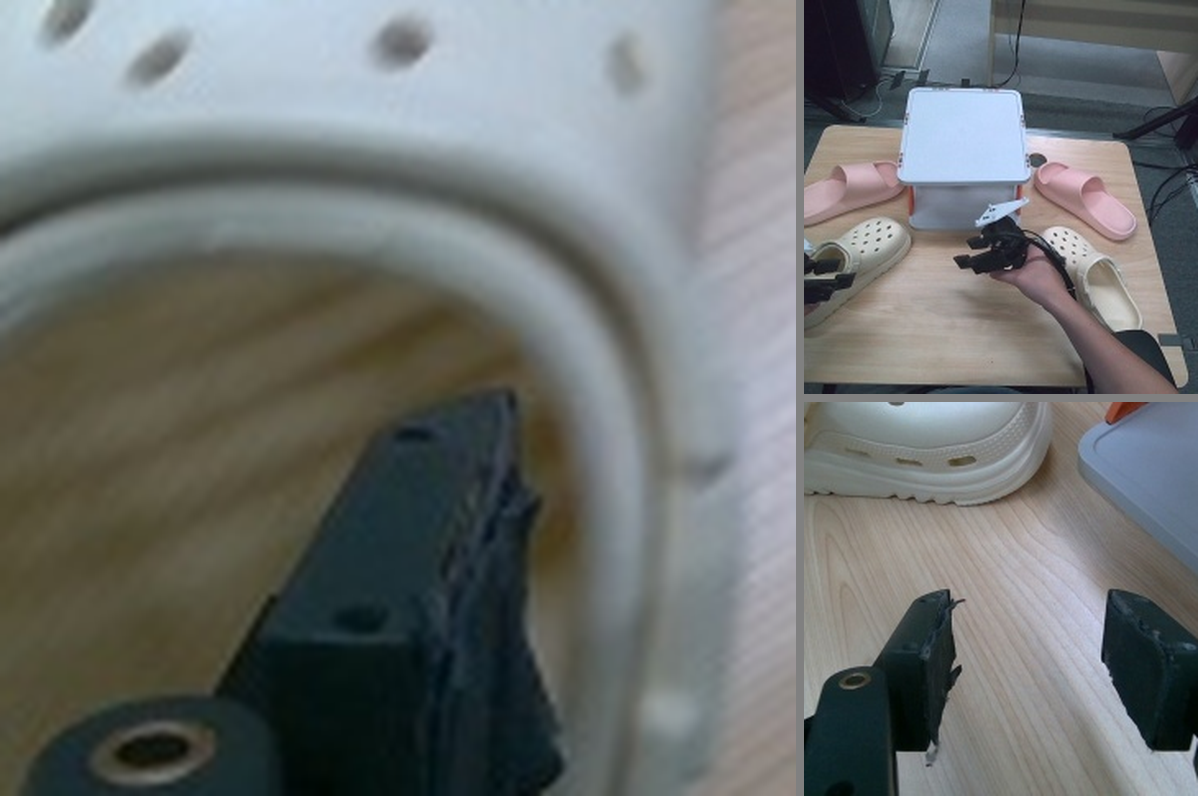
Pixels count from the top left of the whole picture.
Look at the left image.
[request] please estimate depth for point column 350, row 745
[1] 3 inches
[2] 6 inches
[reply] [1]
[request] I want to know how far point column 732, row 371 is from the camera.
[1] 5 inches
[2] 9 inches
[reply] [2]
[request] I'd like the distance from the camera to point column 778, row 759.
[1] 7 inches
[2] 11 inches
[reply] [1]
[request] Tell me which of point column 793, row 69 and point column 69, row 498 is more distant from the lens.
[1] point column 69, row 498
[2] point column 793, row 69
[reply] [2]
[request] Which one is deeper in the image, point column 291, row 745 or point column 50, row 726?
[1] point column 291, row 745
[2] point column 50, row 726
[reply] [2]
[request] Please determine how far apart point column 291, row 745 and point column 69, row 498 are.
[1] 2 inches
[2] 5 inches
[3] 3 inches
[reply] [2]
